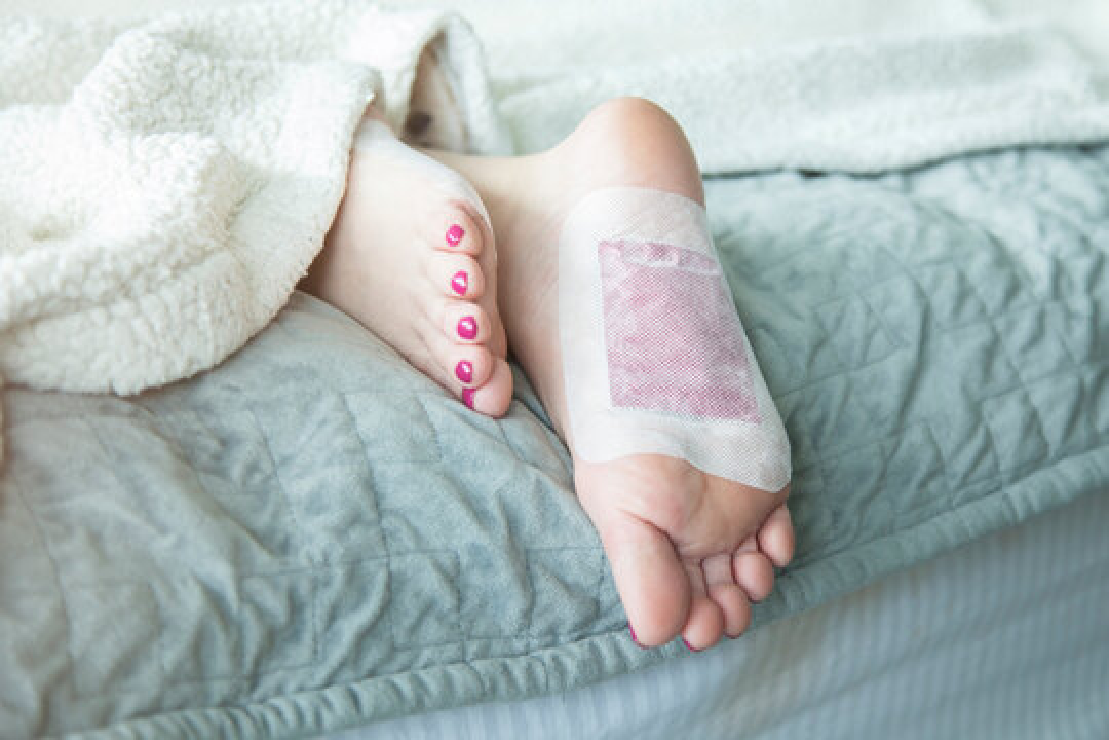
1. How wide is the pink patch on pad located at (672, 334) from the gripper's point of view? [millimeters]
58
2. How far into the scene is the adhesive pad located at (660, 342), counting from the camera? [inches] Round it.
27
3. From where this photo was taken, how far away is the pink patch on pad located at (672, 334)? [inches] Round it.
27
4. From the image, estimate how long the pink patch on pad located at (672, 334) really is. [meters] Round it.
0.08
